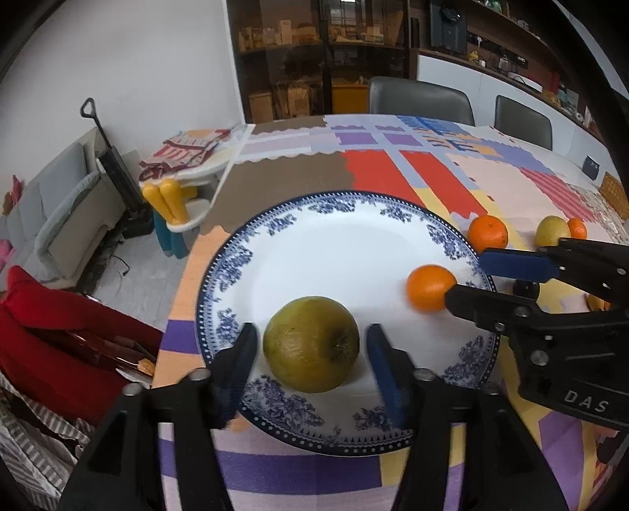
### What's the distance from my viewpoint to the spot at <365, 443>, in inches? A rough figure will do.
4 in

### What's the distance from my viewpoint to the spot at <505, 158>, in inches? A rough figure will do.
14 in

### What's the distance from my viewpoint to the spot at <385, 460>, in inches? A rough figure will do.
4 in

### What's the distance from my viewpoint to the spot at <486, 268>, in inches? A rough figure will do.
5 in

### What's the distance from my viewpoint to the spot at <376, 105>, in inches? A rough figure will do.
21 in

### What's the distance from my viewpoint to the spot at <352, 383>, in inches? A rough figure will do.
5 in

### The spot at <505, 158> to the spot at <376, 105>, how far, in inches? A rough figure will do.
14 in

